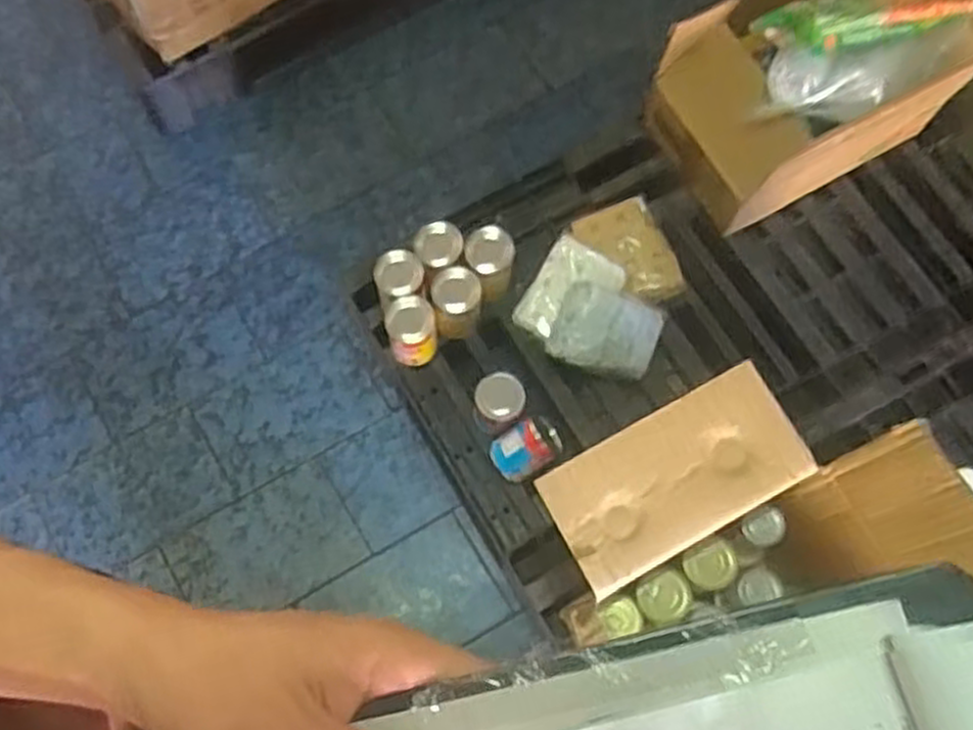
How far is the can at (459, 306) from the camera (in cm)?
125.1
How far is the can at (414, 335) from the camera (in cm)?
124.6
